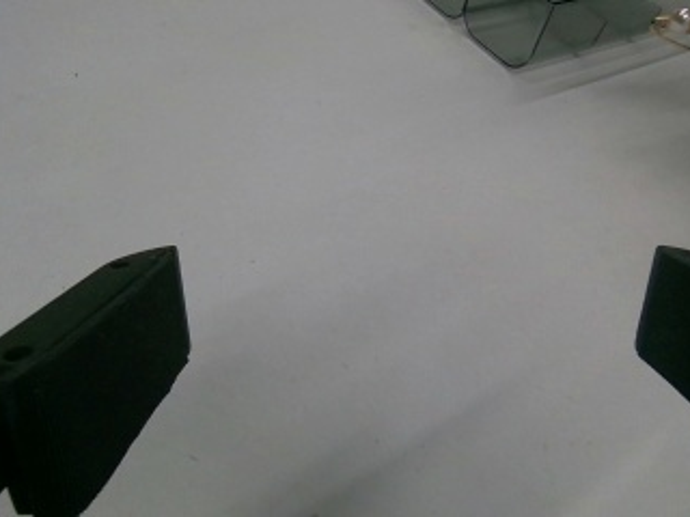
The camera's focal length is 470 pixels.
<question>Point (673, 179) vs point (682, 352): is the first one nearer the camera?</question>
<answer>No</answer>
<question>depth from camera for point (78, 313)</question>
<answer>0.068m</answer>
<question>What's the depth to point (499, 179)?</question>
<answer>0.217m</answer>
